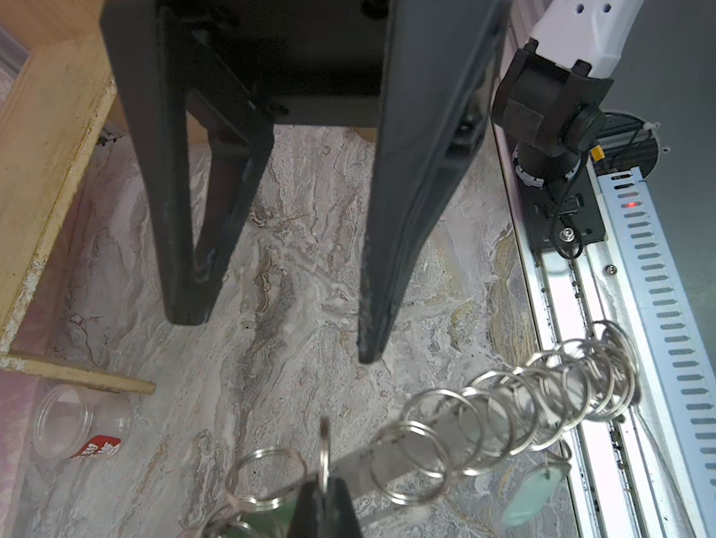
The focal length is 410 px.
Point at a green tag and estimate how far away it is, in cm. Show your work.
Position in the image: (542, 481)
Endpoints: (509, 527), (555, 462)
Apparent span = sqrt((555 - 509)^2 + (527 - 462)^2) = 80 px
Real span ≈ 7.0 cm
Distance from the camera = focal length * real span / apparent span = 410 * 7.0 / 80 = 35.9 cm
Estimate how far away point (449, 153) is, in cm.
9.4
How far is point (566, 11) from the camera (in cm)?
32.8
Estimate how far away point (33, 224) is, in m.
0.425
